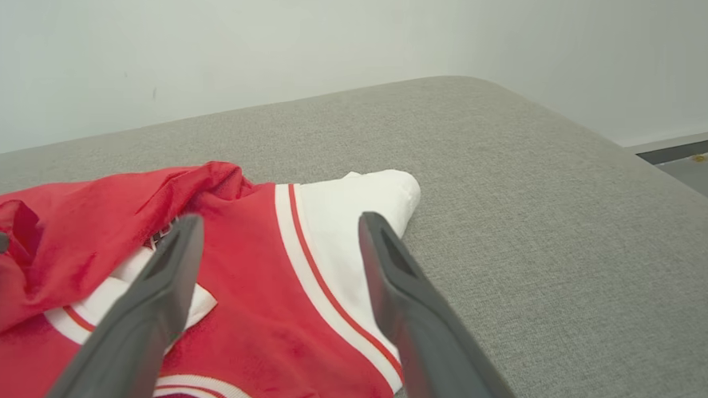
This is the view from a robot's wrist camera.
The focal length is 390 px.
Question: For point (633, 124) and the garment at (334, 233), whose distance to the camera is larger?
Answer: Farther: point (633, 124)

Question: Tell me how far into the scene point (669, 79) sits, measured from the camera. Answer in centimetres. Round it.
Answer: Estimated at 82 centimetres.

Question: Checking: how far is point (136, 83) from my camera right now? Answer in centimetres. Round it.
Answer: Estimated at 59 centimetres.

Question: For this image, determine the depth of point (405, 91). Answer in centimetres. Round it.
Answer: Depth: 50 centimetres.

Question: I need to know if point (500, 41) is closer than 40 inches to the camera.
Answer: Yes.

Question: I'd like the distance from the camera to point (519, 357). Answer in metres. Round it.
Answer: It's roughly 0.20 metres from the lens.

